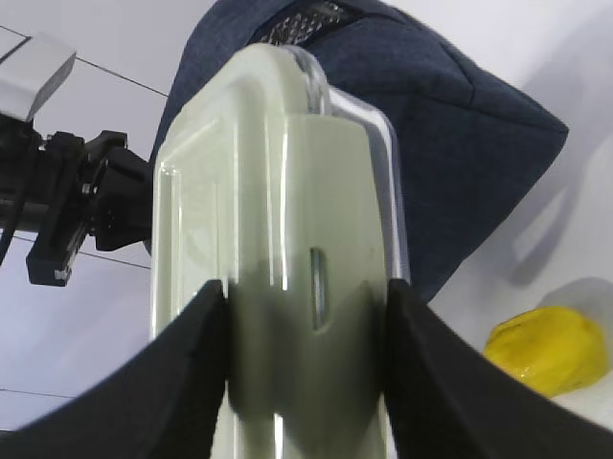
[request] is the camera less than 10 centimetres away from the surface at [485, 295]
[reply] nope
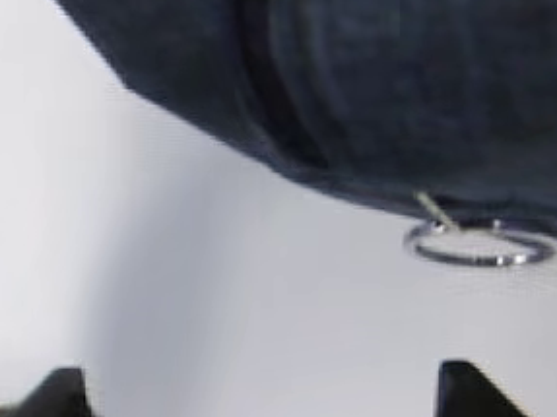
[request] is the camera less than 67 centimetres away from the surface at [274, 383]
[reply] yep
